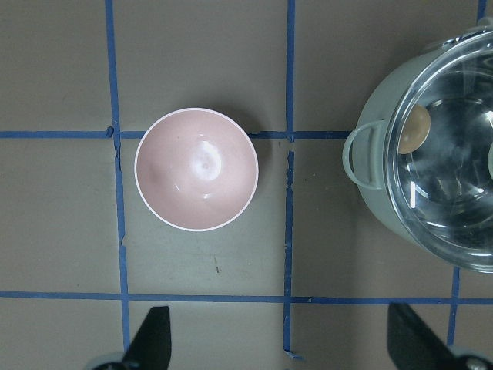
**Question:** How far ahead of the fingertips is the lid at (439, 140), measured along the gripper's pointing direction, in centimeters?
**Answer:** roughly 29.0 cm

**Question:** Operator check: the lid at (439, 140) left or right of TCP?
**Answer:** right

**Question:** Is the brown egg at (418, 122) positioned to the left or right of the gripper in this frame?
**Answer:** right

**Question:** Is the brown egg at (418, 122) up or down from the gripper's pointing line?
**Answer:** up

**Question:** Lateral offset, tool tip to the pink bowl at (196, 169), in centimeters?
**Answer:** 8.4 cm left

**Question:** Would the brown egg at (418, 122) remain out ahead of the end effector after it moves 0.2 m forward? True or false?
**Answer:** true

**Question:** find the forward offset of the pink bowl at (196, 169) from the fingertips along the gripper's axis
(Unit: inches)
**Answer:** roughly 13.1 in

